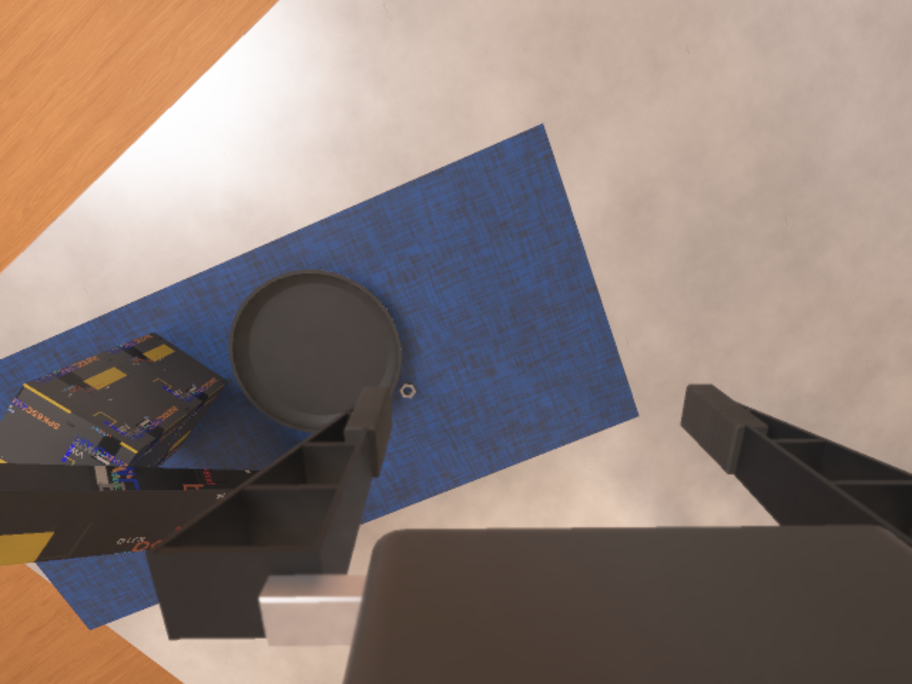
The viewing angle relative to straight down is 15 degrees.
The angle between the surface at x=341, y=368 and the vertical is 90 degrees.
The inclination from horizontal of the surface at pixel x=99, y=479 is 90 degrees.
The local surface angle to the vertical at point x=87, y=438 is 90 degrees.
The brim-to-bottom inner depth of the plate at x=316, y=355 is 1.0 cm.
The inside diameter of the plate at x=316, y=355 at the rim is 14.1 cm.
